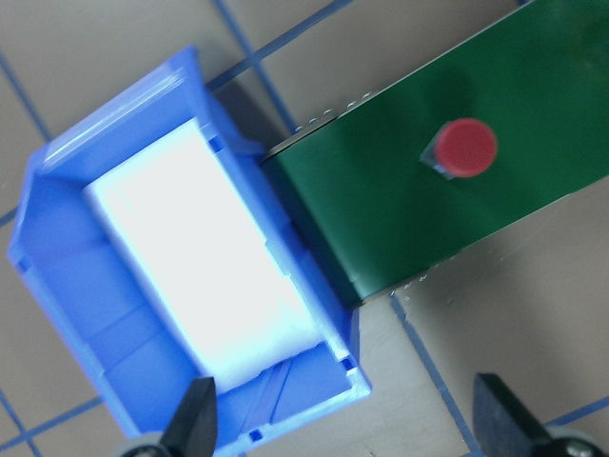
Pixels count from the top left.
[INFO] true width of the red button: 3.9 cm
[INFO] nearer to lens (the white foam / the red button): the red button
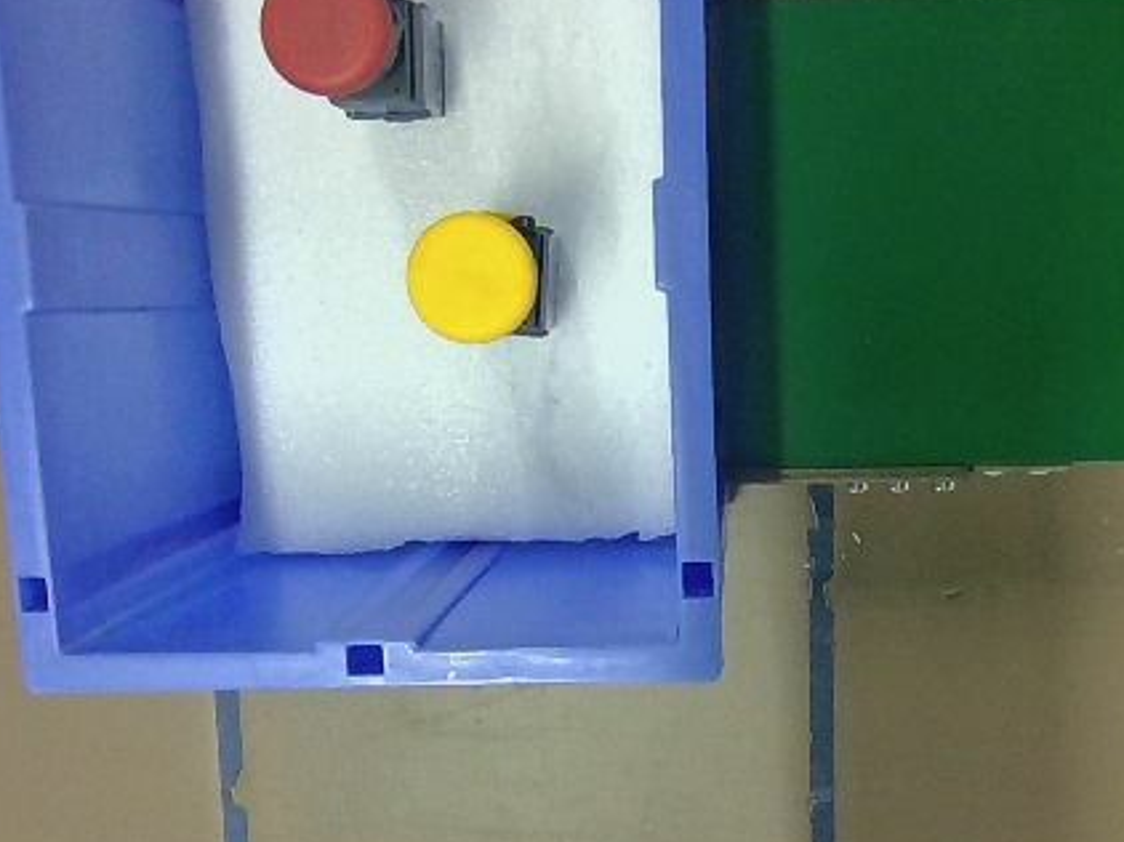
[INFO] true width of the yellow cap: 3.9 cm
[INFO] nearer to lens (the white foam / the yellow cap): the yellow cap
